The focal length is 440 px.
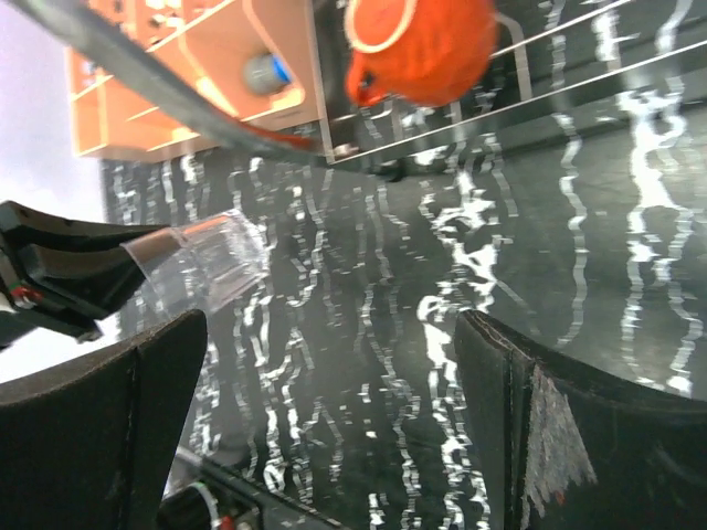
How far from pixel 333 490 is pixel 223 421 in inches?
6.80

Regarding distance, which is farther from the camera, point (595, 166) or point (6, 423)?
point (595, 166)

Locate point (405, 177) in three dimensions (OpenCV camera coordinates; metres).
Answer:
(0.037, -0.067, 0.315)

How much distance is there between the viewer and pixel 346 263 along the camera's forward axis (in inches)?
14.15

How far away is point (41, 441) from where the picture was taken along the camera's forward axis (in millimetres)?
67

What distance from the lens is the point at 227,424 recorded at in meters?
0.499

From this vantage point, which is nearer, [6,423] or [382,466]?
[6,423]

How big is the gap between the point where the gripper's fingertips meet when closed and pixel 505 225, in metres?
0.166

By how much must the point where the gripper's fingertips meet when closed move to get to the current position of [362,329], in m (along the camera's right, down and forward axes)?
(0.015, 0.032, 0.205)

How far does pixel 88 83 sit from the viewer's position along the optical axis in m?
0.492

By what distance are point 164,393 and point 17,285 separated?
0.670 feet

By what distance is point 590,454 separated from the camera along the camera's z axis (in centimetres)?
6.9

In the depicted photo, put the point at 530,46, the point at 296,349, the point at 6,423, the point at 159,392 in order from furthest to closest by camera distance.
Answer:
the point at 296,349 > the point at 530,46 > the point at 159,392 > the point at 6,423

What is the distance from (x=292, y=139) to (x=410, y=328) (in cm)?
16.2

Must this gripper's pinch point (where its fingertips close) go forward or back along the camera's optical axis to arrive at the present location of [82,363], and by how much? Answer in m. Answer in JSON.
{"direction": "back", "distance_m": 0.057}

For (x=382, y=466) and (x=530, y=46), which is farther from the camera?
(x=382, y=466)

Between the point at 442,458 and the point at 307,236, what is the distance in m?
0.210

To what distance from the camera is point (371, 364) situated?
0.351 m

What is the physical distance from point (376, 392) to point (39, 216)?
0.270 m

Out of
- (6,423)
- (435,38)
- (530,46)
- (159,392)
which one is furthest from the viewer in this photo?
(530,46)

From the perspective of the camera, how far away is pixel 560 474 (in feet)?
0.258

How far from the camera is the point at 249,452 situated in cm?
47.4

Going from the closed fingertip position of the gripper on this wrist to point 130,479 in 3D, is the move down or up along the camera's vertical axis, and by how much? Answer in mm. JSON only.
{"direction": "down", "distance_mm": 30}

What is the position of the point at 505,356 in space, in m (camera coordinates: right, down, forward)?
(0.036, 0.021, 0.105)

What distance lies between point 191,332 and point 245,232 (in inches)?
9.05

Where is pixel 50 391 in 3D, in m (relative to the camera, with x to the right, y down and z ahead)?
(-0.054, 0.022, 0.076)

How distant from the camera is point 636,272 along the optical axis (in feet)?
0.748
